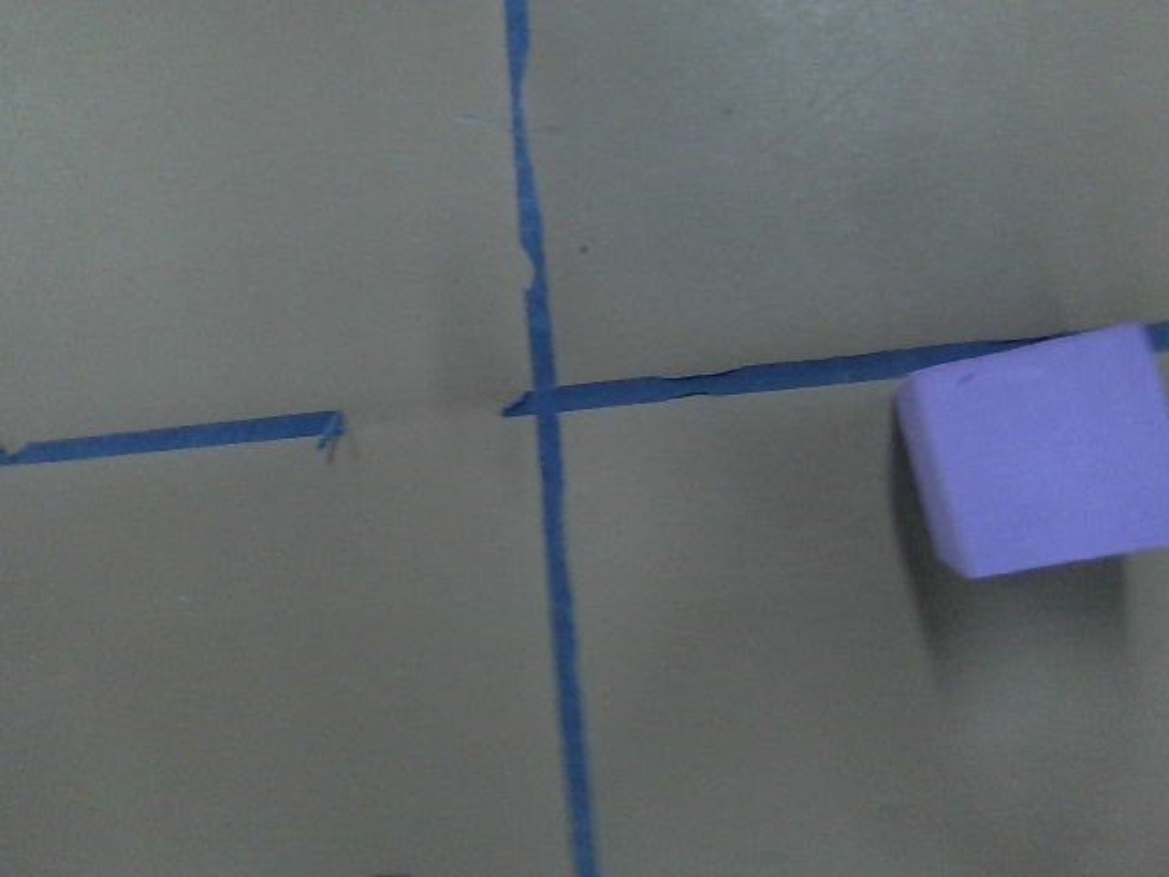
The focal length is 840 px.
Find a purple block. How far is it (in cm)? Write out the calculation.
Position in the image: (1036, 443)
Opposite edges: (1019, 349), (1065, 561)
Size in pixels = √((1065 - 1019)² + (561 - 349)²) = 217 px
Physical size ≈ 6.8 cm
Depth = focal length · physical size / size in pixels = 840 · 6.8 / 217 = 26.3 cm
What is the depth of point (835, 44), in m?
0.309
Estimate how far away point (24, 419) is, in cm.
40.2
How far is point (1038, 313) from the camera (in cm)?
28.9
